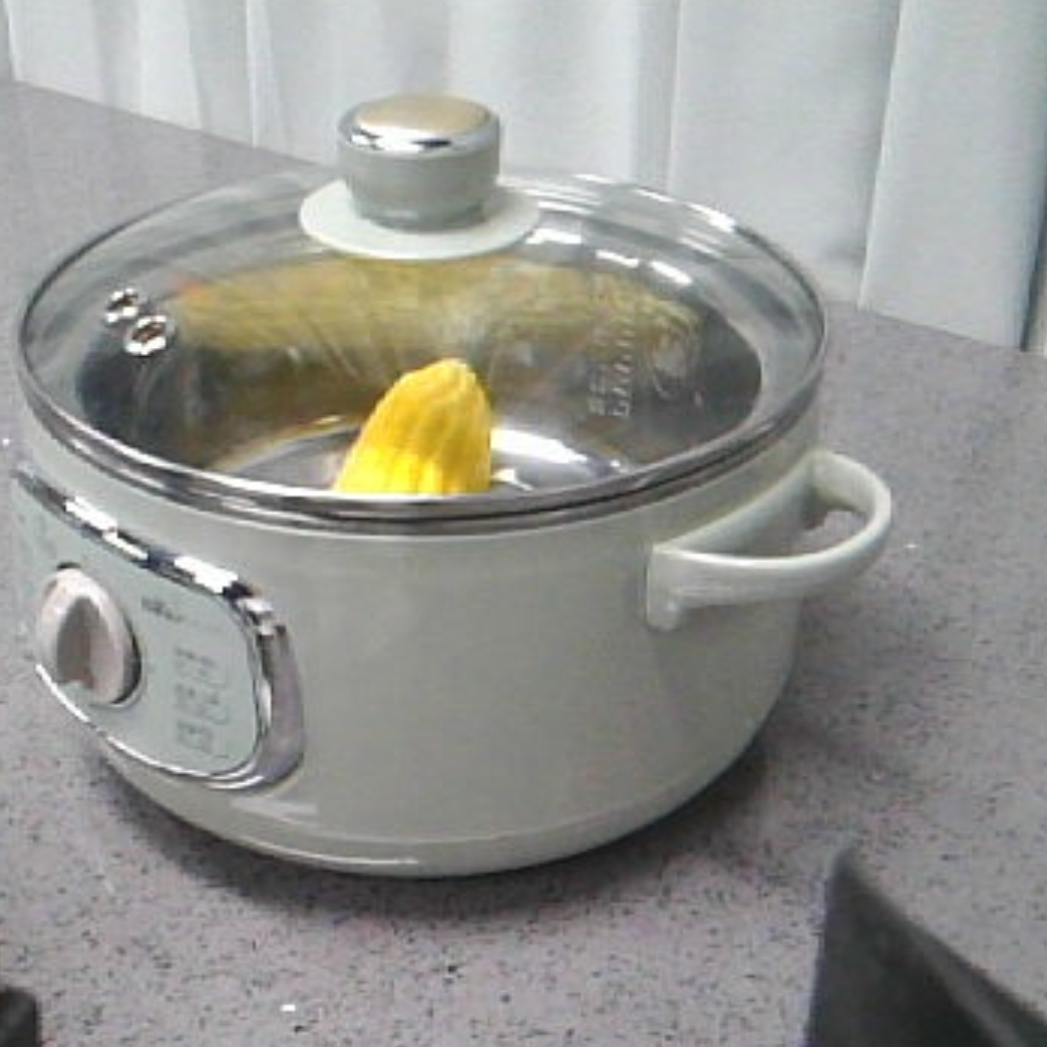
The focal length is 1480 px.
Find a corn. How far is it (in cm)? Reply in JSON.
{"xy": [425, 437], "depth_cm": 46.7}
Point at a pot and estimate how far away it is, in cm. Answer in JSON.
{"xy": [491, 678], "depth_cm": 37.4}
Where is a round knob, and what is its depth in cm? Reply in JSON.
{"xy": [82, 642], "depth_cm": 40.5}
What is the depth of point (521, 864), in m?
0.424
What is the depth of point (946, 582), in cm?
56.8
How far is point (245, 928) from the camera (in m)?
0.429
